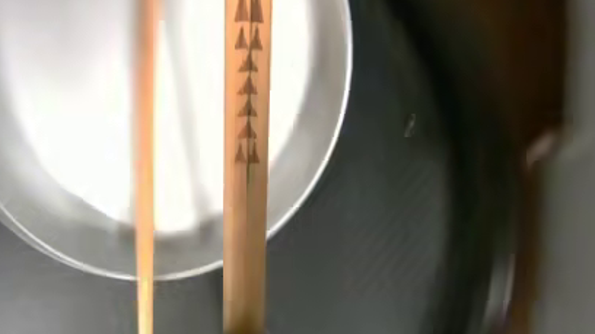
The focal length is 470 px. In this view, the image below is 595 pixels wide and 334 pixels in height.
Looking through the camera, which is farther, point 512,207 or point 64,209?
point 64,209

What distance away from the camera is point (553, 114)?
20.1 cm

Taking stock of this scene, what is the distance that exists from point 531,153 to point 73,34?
0.690 ft

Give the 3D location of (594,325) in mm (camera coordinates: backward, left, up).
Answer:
(-166, -98, -53)

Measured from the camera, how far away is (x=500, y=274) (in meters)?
0.205

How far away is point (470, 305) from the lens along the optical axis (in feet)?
0.680

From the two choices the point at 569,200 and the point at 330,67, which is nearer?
the point at 569,200

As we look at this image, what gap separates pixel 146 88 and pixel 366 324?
0.499 ft

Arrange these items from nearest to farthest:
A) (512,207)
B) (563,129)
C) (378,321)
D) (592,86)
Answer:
(592,86) < (563,129) < (512,207) < (378,321)

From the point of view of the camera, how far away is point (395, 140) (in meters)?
0.212

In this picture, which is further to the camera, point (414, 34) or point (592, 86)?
point (414, 34)

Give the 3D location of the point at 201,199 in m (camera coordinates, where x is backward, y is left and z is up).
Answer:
(-0.223, 0.046, -0.015)

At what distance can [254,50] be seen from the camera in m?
0.078

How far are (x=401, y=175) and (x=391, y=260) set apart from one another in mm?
39

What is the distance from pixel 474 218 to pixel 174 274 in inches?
5.53

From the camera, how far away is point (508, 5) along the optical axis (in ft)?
0.664

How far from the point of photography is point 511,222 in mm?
204

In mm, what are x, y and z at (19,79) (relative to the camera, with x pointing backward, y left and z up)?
(-225, 140, 44)

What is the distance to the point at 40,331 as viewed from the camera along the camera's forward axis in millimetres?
245

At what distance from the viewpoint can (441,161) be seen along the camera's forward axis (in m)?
0.210

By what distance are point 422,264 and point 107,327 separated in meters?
0.164

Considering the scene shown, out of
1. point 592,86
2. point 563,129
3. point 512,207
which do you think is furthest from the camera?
point 512,207

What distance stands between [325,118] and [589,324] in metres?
0.121
